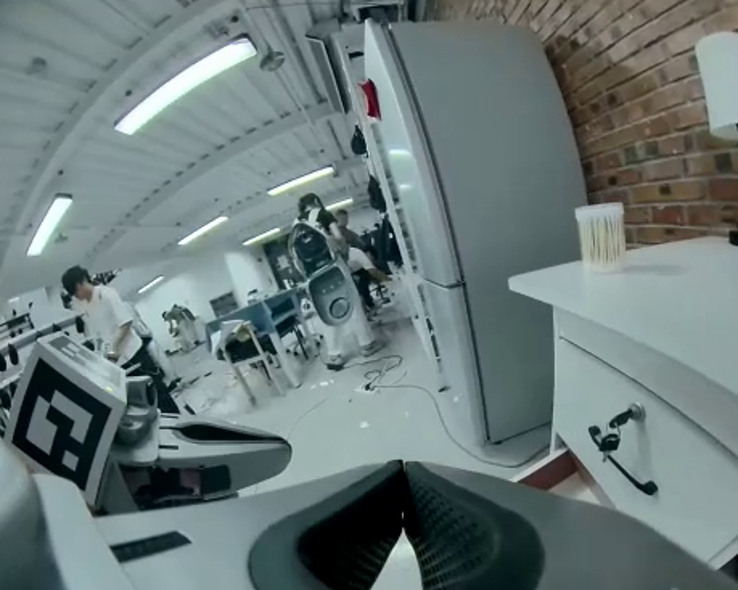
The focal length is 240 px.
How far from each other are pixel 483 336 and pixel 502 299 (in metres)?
0.135

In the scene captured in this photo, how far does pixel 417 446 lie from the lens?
3.268ft

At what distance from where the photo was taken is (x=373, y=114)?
3.029ft

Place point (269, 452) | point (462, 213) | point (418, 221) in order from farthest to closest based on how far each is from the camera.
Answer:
point (418, 221) > point (462, 213) > point (269, 452)

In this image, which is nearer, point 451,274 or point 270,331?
point 451,274

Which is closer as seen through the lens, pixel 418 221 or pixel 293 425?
pixel 418 221

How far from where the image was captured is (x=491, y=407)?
0.764 metres

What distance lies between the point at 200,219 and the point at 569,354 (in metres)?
5.683

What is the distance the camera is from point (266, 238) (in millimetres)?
4567

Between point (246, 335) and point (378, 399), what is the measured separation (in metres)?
1.191

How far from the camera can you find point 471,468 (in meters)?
0.762

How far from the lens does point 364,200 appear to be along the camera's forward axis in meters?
4.589

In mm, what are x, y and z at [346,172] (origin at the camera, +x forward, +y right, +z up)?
(4537, -455, 2325)

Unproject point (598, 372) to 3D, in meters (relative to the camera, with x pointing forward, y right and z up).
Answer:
(0.212, 0.284, -0.085)

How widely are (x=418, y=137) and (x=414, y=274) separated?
2.322 ft

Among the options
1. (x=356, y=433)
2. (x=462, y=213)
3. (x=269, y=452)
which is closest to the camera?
(x=269, y=452)

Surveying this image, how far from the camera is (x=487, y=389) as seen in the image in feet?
2.465

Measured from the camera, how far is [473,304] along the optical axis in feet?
2.312

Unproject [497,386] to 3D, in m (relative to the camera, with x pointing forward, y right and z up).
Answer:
(0.749, 0.460, -0.320)

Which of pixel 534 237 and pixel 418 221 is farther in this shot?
pixel 418 221

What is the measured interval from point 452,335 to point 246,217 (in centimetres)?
481.0

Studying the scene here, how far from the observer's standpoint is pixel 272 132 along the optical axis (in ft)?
10.292

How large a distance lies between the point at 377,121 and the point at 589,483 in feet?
4.593
